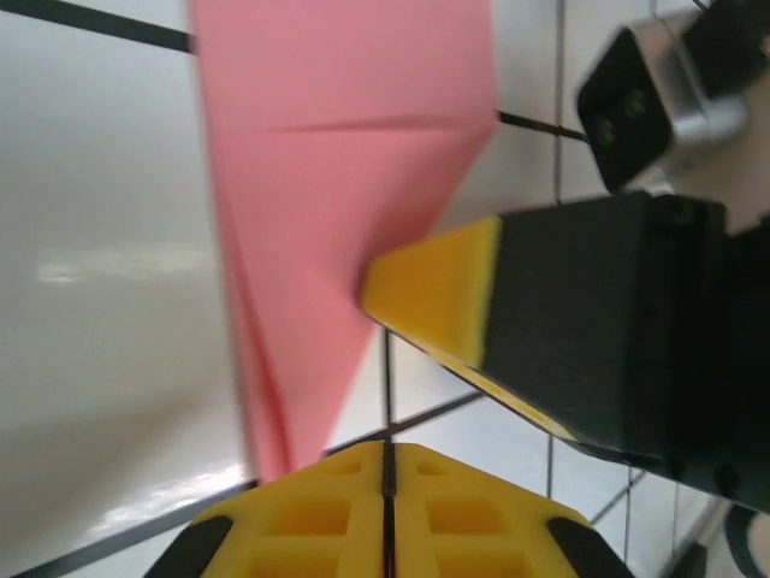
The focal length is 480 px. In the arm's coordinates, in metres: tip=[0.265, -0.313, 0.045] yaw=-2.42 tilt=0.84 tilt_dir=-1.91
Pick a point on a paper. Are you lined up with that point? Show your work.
Paper: at (325, 205)
Where the gripper would land if lowered straight down: (288, 418)
Error right in the image ≈ 0.012 m
Error up in the image ≈ 0.053 m
Image right, in the arm's axes = (cos(yaw), sin(yaw)) = (cos(-2.42), sin(-2.42)) = (-0.751, -0.661)
Image up, in the arm's axes = (-sin(yaw), cos(yaw)) = (0.661, -0.751)
Move = error right · image right + error up · image up = 0.012 · (-0.751, -0.661) + 0.053 · (0.661, -0.751) = (0.026, -0.048) m
Target = tip + move = (0.265, -0.313) + (0.026, -0.048) = (0.291, -0.361) m
Distance to move = √(0.026² + (-0.048)²) = 0.055 m
Lined up (within 0.02 m)? 0.055 ≥ 0.02, so no
